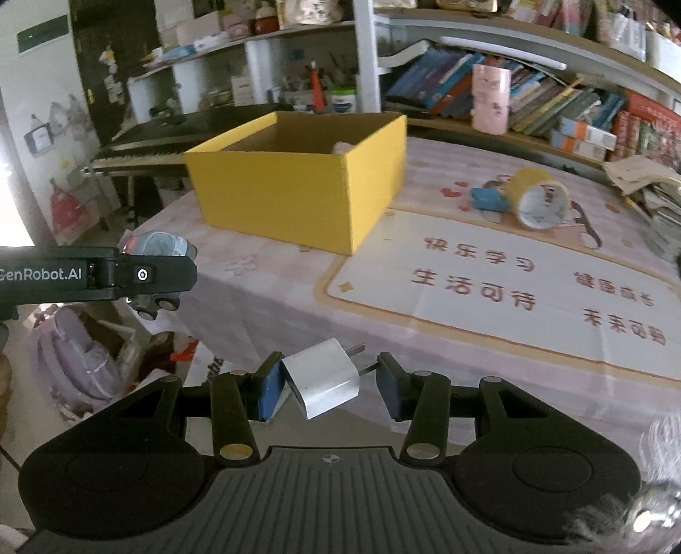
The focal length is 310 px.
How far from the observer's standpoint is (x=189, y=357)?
3.031ft

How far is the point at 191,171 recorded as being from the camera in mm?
385

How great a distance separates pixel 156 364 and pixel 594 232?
1326 mm

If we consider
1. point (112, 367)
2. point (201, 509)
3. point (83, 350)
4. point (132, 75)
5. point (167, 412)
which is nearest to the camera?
point (201, 509)

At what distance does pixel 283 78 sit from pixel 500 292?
3.411 ft

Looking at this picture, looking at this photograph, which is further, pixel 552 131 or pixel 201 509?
pixel 552 131

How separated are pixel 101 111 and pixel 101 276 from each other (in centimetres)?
255.9

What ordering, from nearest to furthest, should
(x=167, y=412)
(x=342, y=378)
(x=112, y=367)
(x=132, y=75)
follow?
1. (x=167, y=412)
2. (x=342, y=378)
3. (x=112, y=367)
4. (x=132, y=75)

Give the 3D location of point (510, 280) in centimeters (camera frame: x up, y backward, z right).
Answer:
(0.4, -30.3, 19.5)

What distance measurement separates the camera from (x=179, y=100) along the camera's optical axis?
1017 millimetres

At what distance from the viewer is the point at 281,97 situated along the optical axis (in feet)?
3.075

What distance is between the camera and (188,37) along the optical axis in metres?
0.977

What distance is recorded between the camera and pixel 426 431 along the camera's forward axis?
6.3 centimetres

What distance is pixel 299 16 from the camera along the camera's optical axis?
0.555 meters

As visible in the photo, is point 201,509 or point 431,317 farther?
point 431,317

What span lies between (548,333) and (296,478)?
290 millimetres

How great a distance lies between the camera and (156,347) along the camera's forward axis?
1.112m

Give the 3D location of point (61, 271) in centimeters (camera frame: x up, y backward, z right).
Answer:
(0.4, -7.9, -9.0)

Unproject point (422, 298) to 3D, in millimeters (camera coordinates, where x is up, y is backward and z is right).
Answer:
(-15, -297, 90)

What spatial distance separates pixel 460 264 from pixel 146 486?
0.344m

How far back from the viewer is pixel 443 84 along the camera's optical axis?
2.108ft

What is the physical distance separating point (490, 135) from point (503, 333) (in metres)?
0.567

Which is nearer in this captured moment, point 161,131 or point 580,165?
point 580,165
